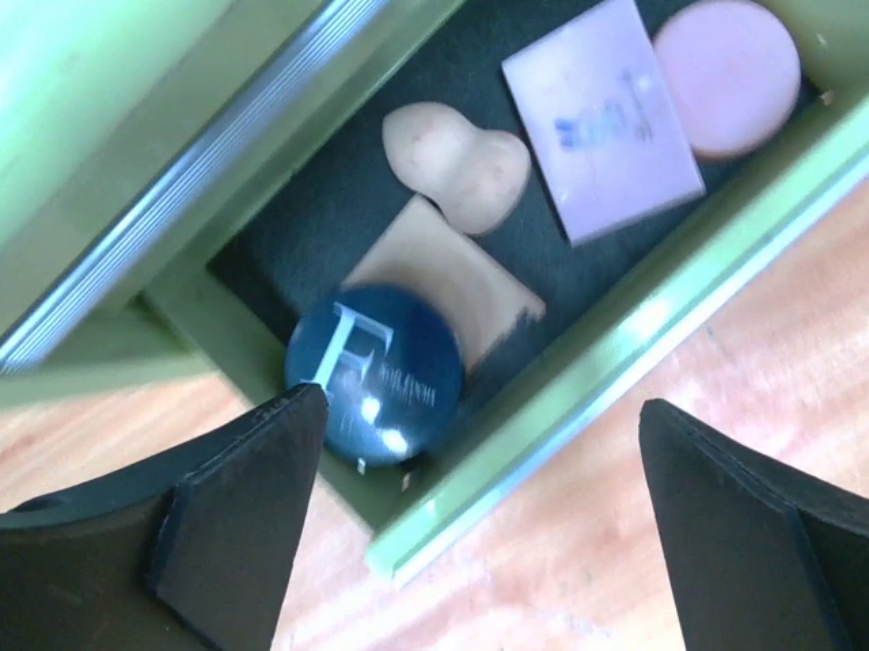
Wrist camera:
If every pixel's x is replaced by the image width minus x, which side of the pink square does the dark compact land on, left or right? Right.
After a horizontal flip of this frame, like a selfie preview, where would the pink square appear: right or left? Left.
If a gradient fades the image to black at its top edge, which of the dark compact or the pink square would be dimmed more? The pink square.
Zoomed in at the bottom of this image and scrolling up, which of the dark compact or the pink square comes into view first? The dark compact.
